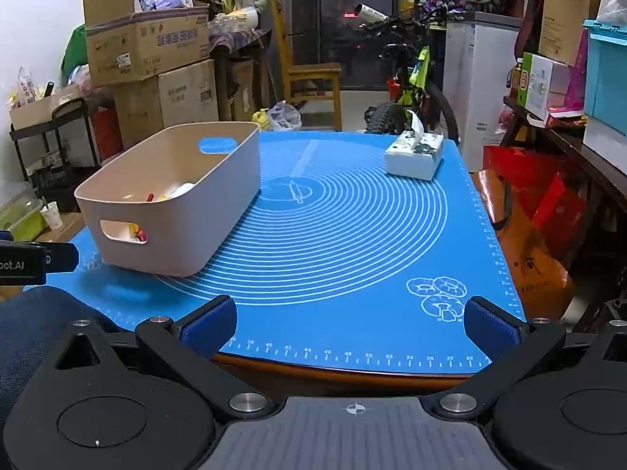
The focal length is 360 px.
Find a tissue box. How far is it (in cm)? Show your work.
Location: (411, 157)
Edges: (409, 177), (416, 134)
Span in pixels = sqrt((416 - 409)^2 + (177 - 134)^2) = 44 px
Physical span: about 8.0 cm
Distance = focal length * physical span / span in pixels = 360 * 8.0 / 44 = 65.5 cm
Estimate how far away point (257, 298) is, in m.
0.384
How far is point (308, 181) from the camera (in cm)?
64.2
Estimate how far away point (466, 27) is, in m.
1.510
